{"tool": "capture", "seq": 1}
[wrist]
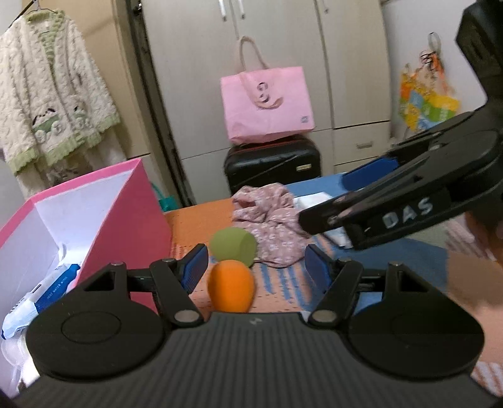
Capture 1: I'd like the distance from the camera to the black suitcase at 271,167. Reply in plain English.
The estimated depth of the black suitcase at 271,167 from the camera is 81.4 centimetres.
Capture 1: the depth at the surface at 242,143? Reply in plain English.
The picture puts the surface at 242,143 at a depth of 88.0 centimetres.
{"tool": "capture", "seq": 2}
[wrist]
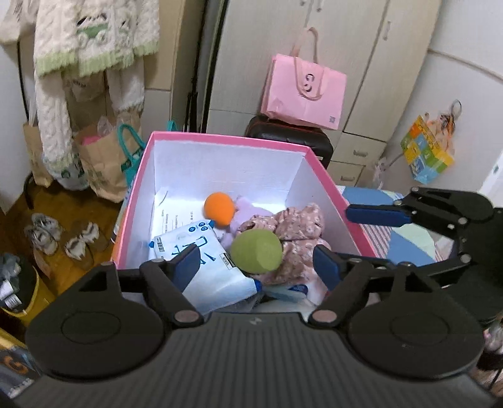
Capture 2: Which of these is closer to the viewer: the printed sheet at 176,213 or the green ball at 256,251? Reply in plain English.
Looking at the printed sheet at 176,213 and the green ball at 256,251, the camera sits closer to the green ball.
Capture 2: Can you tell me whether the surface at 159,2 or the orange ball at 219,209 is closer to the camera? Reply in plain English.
The nearer to the camera, of the surface at 159,2 and the orange ball at 219,209, is the orange ball at 219,209.
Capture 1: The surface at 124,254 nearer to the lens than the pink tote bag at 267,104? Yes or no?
yes
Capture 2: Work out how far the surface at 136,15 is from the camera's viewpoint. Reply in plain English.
The surface at 136,15 has a depth from the camera of 60.5 centimetres.
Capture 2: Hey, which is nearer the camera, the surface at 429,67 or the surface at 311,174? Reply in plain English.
Checking the surface at 429,67 against the surface at 311,174, the one with less depth is the surface at 311,174.
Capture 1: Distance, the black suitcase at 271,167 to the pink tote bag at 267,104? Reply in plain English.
The 3D distance between the black suitcase at 271,167 and the pink tote bag at 267,104 comes to 23.1 centimetres.
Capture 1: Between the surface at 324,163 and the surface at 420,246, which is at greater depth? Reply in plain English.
Depth comparison of the surface at 324,163 and the surface at 420,246: the farther is the surface at 324,163.
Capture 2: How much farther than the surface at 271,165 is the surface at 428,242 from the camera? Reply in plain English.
The difference in camera distance, the surface at 428,242 minus the surface at 271,165, is 7.4 centimetres.
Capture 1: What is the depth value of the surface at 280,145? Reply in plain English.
Along the camera's viewing axis, the surface at 280,145 is 85.0 centimetres out.
